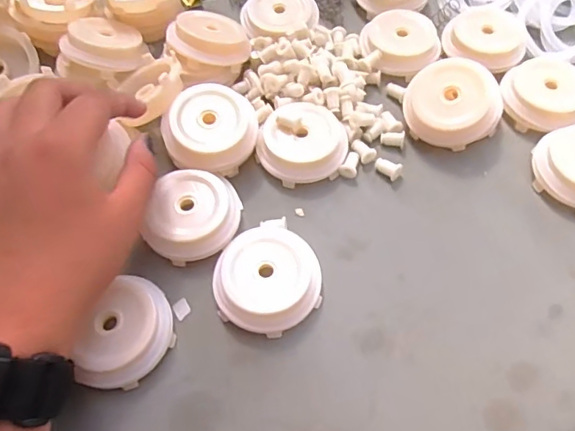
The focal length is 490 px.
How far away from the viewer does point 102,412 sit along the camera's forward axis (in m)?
0.246

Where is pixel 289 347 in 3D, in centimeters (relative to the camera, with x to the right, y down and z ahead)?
(0.1, 7.0, 26.2)

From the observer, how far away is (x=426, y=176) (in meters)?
0.315

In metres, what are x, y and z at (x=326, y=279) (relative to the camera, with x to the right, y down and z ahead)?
(0.022, 0.036, 0.280)

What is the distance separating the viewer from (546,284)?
0.275m

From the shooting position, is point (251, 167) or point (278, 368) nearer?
point (278, 368)

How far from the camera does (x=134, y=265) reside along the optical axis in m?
0.285

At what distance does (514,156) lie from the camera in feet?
1.047

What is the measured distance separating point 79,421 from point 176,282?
0.083m

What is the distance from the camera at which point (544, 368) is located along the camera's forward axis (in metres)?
0.254

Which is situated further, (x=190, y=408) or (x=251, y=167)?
(x=251, y=167)

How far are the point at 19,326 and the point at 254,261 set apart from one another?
0.115m

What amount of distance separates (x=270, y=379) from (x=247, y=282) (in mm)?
51

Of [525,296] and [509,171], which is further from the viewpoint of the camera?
[509,171]

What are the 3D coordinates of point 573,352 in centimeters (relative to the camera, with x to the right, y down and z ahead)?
(14.9, 7.2, 25.7)

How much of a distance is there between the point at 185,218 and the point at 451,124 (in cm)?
17.3

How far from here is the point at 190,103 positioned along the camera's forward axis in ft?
0.985

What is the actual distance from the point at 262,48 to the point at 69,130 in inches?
6.76

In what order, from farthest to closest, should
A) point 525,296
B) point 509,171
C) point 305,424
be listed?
1. point 509,171
2. point 525,296
3. point 305,424

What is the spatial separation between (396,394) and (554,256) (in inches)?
4.88

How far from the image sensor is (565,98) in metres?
0.323

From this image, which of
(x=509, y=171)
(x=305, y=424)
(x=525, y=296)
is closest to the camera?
(x=305, y=424)

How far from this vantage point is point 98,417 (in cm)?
24.5
